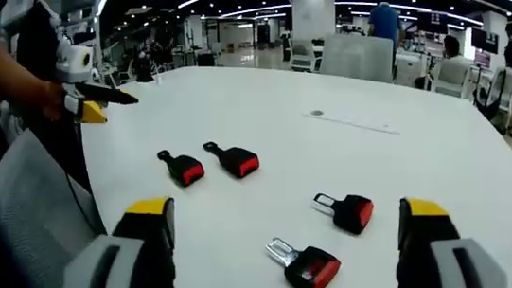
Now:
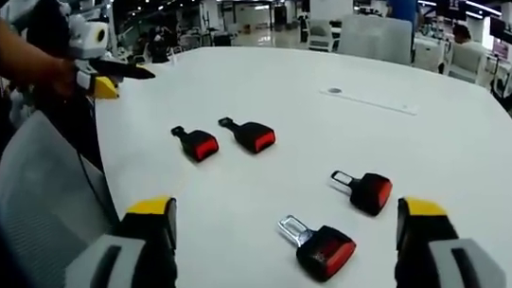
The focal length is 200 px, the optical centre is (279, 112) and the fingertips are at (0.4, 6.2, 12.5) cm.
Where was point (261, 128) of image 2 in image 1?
[245, 153]
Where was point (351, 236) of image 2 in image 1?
[335, 255]
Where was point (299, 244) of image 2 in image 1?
[286, 264]
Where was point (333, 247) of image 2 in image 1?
[319, 266]
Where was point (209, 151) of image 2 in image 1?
[195, 175]
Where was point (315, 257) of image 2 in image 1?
[302, 275]
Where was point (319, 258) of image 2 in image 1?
[306, 276]
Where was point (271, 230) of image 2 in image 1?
[258, 252]
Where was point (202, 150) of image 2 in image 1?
[188, 174]
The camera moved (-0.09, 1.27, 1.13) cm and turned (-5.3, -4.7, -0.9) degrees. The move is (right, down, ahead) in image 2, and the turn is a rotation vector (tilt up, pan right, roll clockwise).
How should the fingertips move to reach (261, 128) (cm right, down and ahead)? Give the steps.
Match in image 1: (245, 153)
Lens distortion: small
Corrected for the turn = (245, 153) rotated by (5.3, 4.7, 0.9) degrees = (262, 133)
Parallax in y = 133 − 128 = 5 px, too small to triangulate
Depth by eye ≈ 35.9 cm
Right of the camera = (x − centre x) × depth / focal length = (261 − 279) × 35.9 / 200 = -3.2 cm
Down from the camera = (y − centre y) × depth / focal length = (128 − 112) × 35.9 / 200 = 2.9 cm
From the fingertips = (right, down, depth) − fingertips = (-3.2, 2.9, 35.9) − (0.4, 6.2, 12.5) = (-3.6, -3.3, 23.4) cm
If I closed now, would that point be between the fingertips? no
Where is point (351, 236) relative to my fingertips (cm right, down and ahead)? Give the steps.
Match in image 1: (335, 255)
Lens distortion: too large to triangulate
Depth by eye ≈ 18.8 cm
Right of the camera ≈ 8.3 cm
Down from the camera ≈ 14.2 cm
From the fingertips = (right, down, depth) − fingertips = (8.3, 14.2, 18.8) − (0.4, 6.2, 12.5) = (7.9, 8.0, 6.3) cm
If I closed now, would that point be between the fingertips? no
